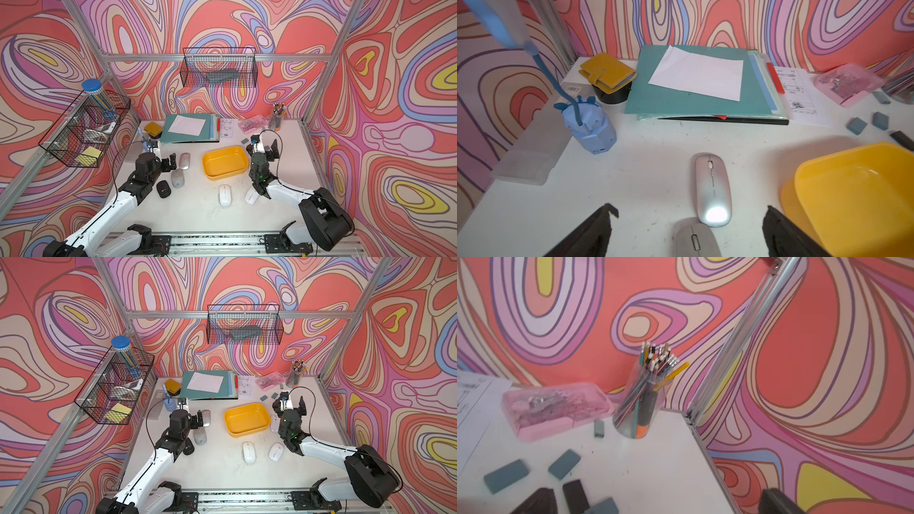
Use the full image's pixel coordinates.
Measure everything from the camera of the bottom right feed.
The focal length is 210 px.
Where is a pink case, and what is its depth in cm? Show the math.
Location: (556, 407)
Edge pixels: (507, 418), (608, 398)
Span in the image = √((608 - 507)² + (418 - 398)²) = 103 px
True span ≈ 19.6 cm
Depth = focal length · true span / span in the image = 210 · 19.6 / 103 = 40.0 cm
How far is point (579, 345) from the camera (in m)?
0.476
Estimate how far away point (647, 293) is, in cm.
46.9
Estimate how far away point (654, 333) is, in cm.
52.4
